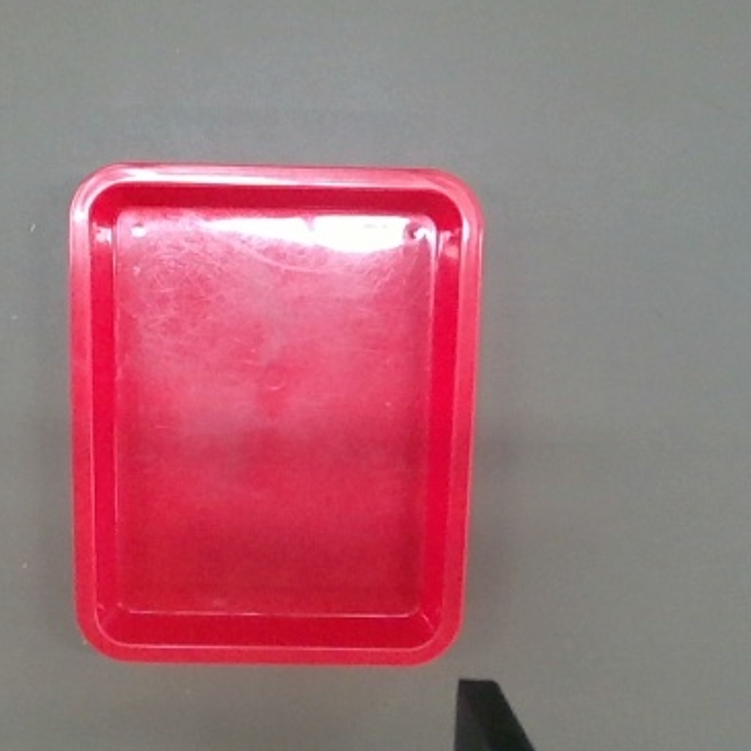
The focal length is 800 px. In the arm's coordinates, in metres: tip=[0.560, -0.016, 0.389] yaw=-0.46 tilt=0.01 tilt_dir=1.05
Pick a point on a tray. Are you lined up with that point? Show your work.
Tray: pixel (272, 416)
Spot straight below the gripper: (262, 431)
Offset right in the image ≈ 0.007 m
Offset up in the image ≈ 0.010 m
Image right, in the arm's axes = (cos(yaw), sin(yaw)) = (cos(-0.46), sin(-0.46)) = (0.896, -0.444)
Image up, in the arm's axes = (-sin(yaw), cos(yaw)) = (0.444, 0.896)
Move = offset right · image right + offset up · image up = 0.007 · (0.896, -0.444) + 0.010 · (0.444, 0.896) = (0.011, 0.006) m
Goal = tip + move = (0.560, -0.016) + (0.011, 0.006) = (0.571, -0.010) m
Distance to move = √(0.011² + 0.006²) = 0.013 m
Lined up (within 0.02 m)? 0.013 < 0.02, so yes
